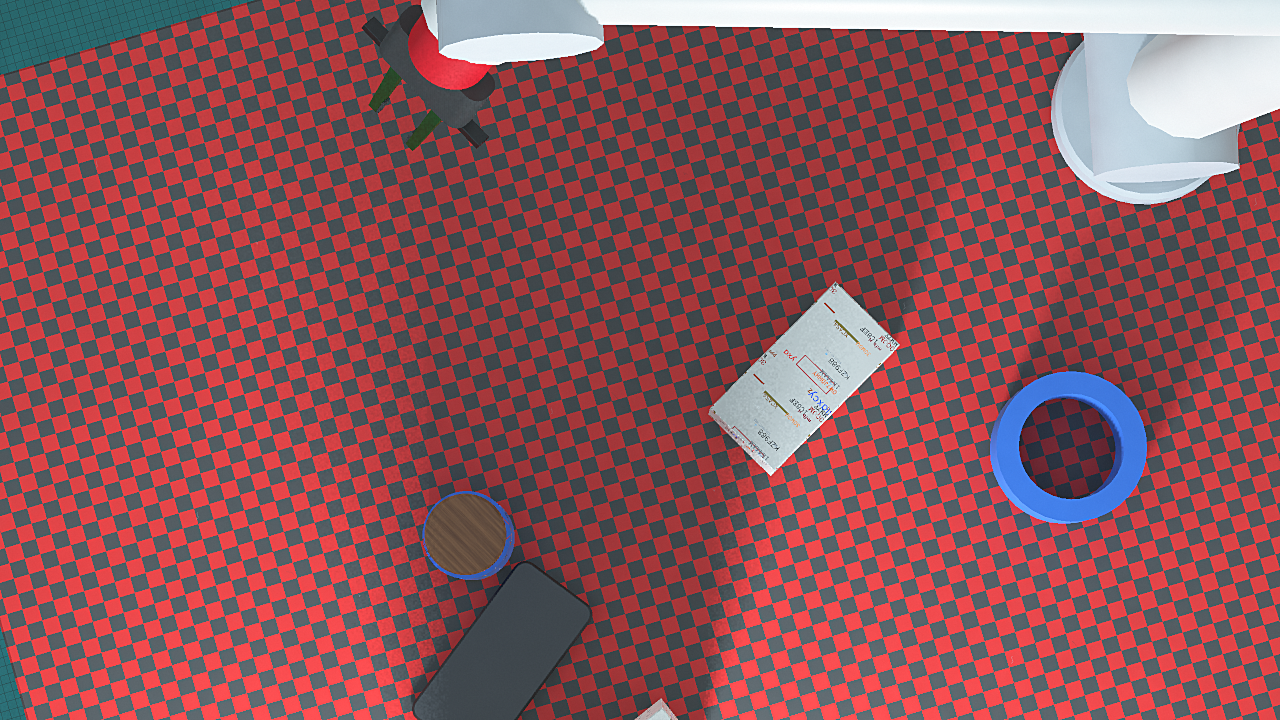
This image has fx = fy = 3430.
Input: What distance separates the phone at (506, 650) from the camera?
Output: Approx. 2.49 meters.
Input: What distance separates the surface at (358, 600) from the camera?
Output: Approx. 2.51 meters.
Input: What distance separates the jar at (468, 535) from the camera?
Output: Approx. 2.40 meters.
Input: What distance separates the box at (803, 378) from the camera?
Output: Approx. 2.44 meters.
